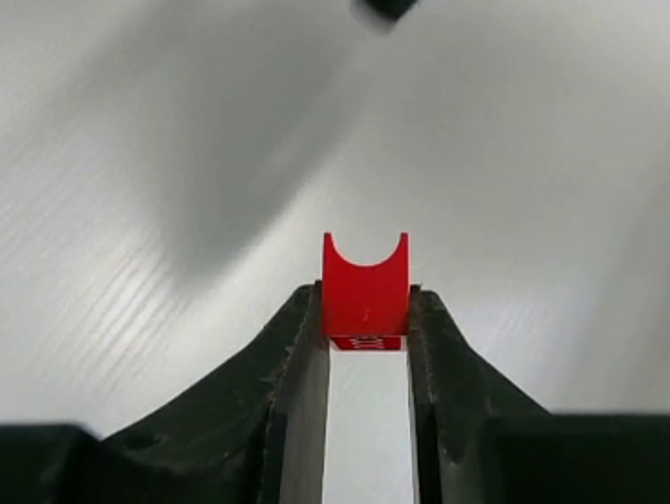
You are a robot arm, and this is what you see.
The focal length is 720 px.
Find the depth of the surface at (539,132). Report lengths in cm.
42.6
Find the depth of the red lego at (365,284). Report lengths in cm.
13.4
Find the depth of the surface at (659,431). Report lengths in cm.
3.3
Find the depth of the surface at (447,378). Report lengths in cm.
9.4
